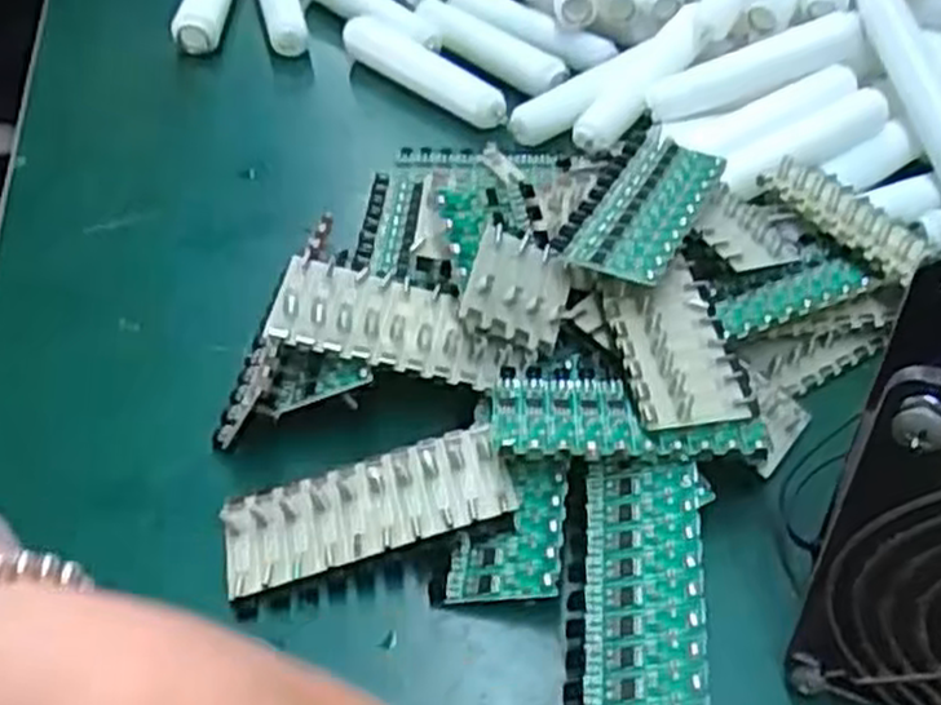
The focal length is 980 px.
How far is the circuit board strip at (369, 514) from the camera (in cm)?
27.3
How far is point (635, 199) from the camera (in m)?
0.310
